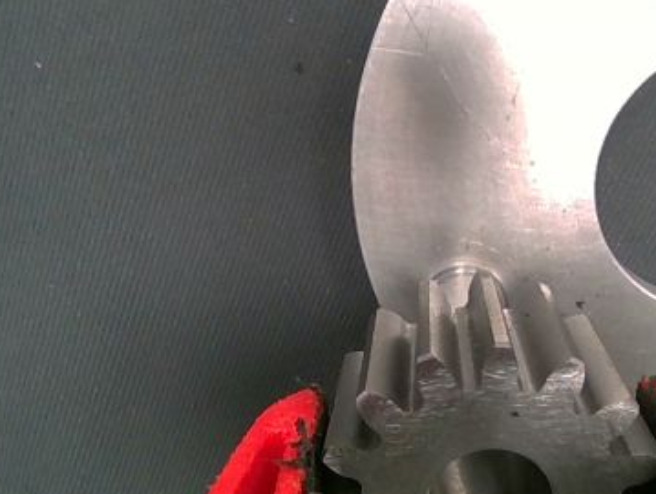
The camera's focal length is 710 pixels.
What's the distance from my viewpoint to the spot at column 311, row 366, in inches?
About 6.0 in.
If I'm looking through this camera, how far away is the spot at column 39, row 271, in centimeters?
About 15.4 cm.
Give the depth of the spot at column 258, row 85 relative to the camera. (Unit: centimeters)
About 13.3 cm.
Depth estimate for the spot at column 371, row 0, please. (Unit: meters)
About 0.123 m.
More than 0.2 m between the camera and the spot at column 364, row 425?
Nope.
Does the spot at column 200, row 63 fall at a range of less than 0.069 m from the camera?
Nope.
